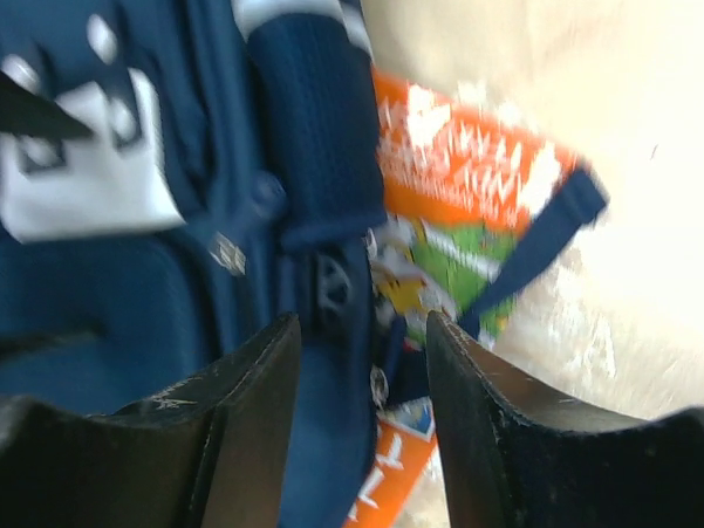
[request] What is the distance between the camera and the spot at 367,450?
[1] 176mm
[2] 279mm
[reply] 1
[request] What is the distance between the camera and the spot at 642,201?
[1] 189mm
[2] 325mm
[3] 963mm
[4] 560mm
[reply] 1
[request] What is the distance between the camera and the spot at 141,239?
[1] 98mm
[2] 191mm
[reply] 2
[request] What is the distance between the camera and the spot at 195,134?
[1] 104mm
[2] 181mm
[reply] 2
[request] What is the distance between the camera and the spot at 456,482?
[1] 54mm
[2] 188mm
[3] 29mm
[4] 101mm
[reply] 4
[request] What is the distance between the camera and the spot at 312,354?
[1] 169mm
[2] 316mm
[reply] 1
